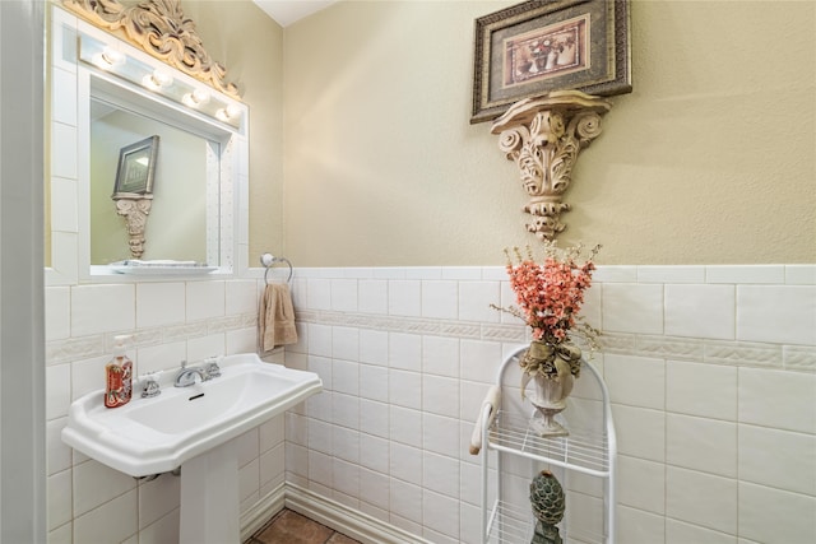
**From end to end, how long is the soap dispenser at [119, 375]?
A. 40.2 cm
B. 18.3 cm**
B. 18.3 cm

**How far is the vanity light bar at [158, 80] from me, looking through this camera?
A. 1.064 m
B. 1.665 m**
A. 1.064 m

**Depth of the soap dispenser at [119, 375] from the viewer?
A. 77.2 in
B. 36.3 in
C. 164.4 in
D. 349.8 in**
B. 36.3 in

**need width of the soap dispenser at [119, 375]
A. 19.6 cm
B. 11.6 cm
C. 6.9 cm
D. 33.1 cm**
C. 6.9 cm

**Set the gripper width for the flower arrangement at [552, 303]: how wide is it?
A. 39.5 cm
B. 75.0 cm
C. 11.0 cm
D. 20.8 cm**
D. 20.8 cm

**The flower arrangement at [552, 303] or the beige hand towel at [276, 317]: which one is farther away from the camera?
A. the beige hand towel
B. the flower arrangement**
A. the beige hand towel

